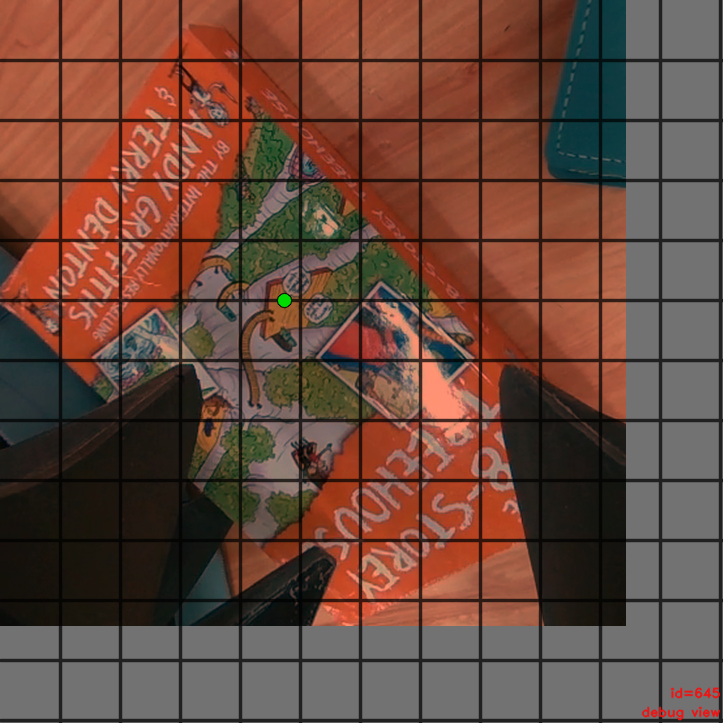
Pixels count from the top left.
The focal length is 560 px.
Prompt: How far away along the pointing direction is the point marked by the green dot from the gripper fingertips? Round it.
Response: 4 centimeters

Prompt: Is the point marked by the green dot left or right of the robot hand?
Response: left

